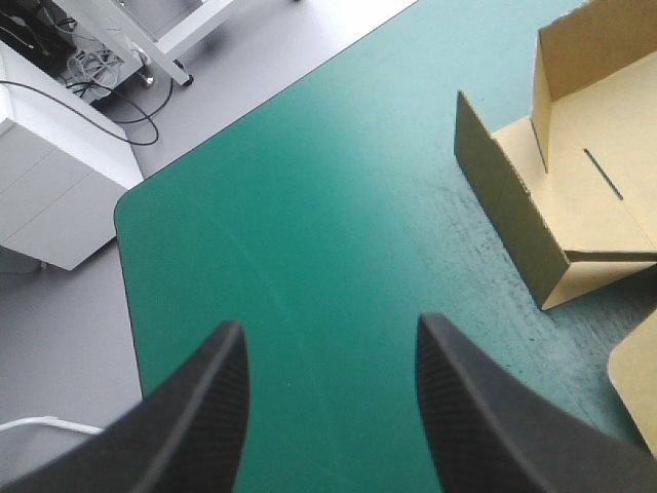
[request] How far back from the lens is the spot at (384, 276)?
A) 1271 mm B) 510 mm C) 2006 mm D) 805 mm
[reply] B
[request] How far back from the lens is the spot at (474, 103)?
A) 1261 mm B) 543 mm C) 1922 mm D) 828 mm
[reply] B
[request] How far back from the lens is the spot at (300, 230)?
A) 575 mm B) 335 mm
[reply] A
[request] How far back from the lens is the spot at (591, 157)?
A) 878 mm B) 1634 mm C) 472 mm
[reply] C
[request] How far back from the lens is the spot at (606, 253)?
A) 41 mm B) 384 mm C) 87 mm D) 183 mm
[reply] B
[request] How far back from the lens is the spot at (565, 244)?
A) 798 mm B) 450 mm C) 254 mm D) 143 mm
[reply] B
